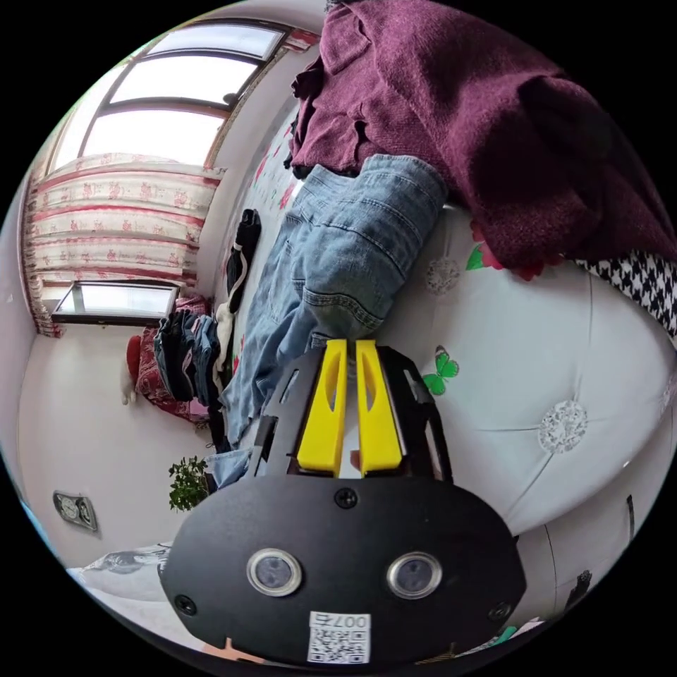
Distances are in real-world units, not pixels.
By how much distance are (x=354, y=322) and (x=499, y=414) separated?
0.516 ft

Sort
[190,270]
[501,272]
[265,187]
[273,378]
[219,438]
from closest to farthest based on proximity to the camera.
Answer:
1. [501,272]
2. [273,378]
3. [265,187]
4. [219,438]
5. [190,270]

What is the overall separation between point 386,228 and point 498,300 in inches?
4.63

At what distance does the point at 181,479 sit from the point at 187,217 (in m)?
2.471

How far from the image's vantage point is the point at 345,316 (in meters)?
0.179

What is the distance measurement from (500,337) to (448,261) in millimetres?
93

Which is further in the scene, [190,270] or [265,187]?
[190,270]

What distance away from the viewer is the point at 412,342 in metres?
0.208

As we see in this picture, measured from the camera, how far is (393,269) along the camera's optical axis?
0.164 meters

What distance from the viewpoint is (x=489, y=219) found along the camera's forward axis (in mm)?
116

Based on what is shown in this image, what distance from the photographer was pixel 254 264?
76.2cm

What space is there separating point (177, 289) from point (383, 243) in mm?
2953

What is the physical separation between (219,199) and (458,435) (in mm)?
2477

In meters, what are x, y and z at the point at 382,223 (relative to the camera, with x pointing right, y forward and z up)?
(0.038, 0.148, 0.104)

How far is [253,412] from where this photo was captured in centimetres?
64.0

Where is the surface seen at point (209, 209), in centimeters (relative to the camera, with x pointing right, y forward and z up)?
(-135.7, 151.8, 142.9)

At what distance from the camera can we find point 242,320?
851 mm

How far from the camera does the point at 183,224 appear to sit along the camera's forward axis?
1.458 m

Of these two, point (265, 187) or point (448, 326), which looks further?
point (265, 187)

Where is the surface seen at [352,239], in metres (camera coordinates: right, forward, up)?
(0.012, 0.153, 0.089)

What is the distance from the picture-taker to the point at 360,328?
187 millimetres

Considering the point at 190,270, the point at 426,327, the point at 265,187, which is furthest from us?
the point at 190,270

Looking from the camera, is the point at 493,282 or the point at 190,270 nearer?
the point at 493,282
